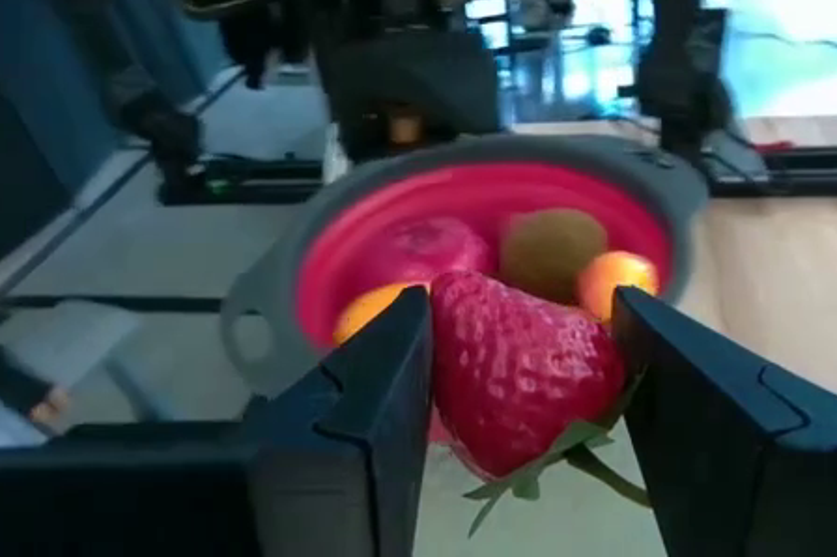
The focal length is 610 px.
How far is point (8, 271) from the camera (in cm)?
217.1
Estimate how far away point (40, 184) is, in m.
2.355
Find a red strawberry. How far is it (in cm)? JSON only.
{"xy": [525, 357], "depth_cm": 8.6}
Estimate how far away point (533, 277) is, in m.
0.291
